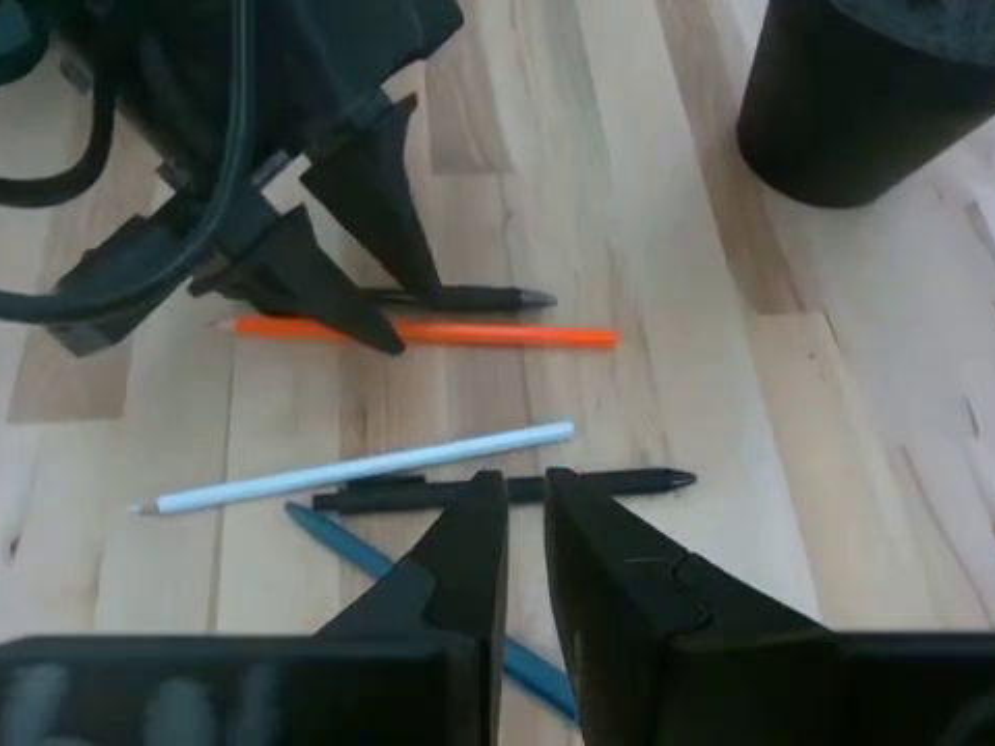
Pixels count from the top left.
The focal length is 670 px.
<question>how do i move the hand so it points straight at the black pen @ <386, 494>, left/right and up/down
[A] 39 mm right; 75 mm up
[B] 39 mm left; 75 mm down
[C] 39 mm right; 75 mm down
[D] 39 mm left; 75 mm up</question>
<answer>B</answer>
<question>the teal pen @ <529, 670> less than 300 mm from the end effector fingertips
[A] No
[B] Yes</question>
<answer>B</answer>
<question>Fingertips to the orange pencil @ <428, 332>, what's the distance?
[A] 99 mm
[B] 182 mm</question>
<answer>B</answer>
